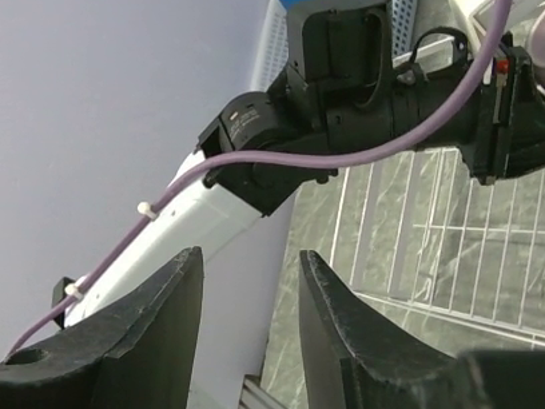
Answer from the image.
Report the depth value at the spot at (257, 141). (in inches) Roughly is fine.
14 inches
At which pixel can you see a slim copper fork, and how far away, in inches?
not found
